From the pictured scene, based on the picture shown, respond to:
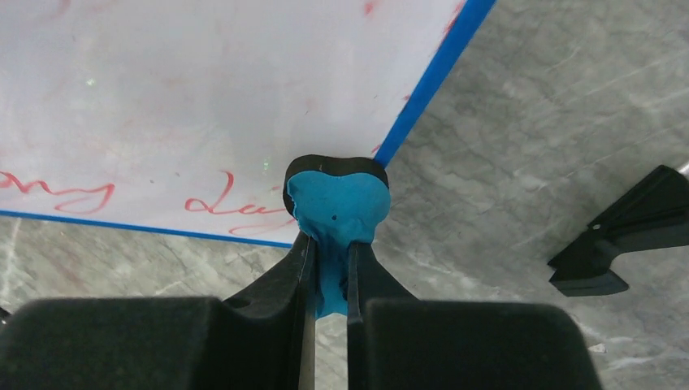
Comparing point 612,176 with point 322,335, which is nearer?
point 612,176

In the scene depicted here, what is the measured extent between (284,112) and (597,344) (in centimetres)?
21.8

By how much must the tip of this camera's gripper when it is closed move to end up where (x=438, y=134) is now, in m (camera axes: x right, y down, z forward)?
(0.051, -0.049, 0.032)

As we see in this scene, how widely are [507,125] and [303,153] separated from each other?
110 millimetres

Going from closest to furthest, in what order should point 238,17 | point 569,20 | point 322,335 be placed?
point 238,17 → point 569,20 → point 322,335

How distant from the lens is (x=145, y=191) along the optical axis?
0.471 ft

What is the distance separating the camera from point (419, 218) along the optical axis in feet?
0.646

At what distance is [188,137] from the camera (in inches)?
4.47

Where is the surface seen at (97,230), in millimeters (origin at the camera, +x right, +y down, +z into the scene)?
(-176, 26, 243)

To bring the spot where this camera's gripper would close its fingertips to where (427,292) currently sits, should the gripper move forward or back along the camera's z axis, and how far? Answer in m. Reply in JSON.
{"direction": "forward", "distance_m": 0.061}

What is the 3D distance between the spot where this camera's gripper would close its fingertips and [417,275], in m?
0.080

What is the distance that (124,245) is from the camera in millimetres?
243

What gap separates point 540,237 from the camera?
0.615 feet

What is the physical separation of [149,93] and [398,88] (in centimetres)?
6.9

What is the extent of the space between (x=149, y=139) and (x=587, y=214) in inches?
7.89

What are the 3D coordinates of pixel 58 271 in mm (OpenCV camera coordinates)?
(-220, 59, 262)

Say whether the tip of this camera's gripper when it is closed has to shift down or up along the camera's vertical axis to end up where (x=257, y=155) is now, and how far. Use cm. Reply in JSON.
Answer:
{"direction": "up", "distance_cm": 3.2}

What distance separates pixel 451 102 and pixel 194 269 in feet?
0.635

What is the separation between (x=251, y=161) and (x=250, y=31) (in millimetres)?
51

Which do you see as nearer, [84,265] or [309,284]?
[309,284]

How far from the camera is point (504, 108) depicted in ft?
0.563

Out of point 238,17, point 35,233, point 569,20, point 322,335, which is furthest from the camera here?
point 35,233

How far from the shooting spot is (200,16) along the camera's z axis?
3.08 inches

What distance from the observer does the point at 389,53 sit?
84 millimetres

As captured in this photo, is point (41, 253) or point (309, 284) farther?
point (41, 253)

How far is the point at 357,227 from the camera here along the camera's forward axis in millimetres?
121

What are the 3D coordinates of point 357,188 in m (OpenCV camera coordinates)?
(0.002, -0.002, 0.116)
